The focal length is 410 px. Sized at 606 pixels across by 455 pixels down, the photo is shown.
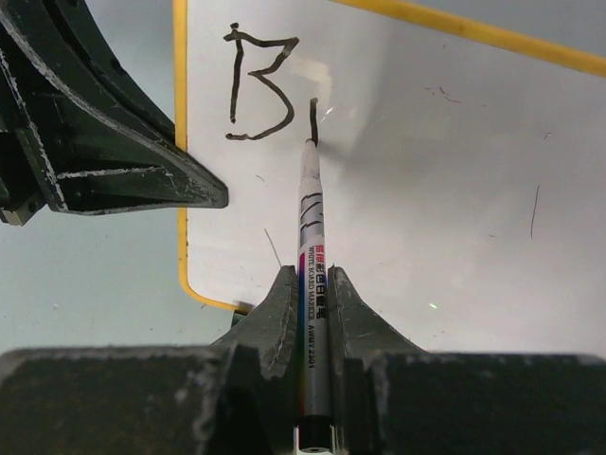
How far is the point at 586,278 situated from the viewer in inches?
8.08

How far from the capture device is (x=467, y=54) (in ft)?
0.490

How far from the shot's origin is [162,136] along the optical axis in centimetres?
19.9

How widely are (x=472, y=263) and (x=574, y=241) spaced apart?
49mm

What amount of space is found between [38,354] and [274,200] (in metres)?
0.182

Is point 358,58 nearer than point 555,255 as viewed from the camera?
Yes

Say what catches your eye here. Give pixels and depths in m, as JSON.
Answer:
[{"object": "short vertical stroke", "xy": [313, 114], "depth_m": 0.178}, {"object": "marker", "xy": [313, 218], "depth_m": 0.145}, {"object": "board", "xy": [481, 190], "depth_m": 0.186}]

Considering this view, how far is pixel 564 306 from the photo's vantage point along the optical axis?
8.72 inches

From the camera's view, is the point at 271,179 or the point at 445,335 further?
the point at 445,335

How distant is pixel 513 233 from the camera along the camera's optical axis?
7.80 inches

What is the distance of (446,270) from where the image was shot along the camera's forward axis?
0.737 ft

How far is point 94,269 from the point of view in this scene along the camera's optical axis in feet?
1.010

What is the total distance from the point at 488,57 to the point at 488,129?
0.098 ft

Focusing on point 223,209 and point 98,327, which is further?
point 98,327

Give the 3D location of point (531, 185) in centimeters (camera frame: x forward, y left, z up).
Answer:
(17.9, -10.3, 1.9)

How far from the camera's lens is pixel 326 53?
0.525 feet

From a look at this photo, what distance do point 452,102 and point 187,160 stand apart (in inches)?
4.92

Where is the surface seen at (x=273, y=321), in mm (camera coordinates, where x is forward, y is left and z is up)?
(91, 7, -21)
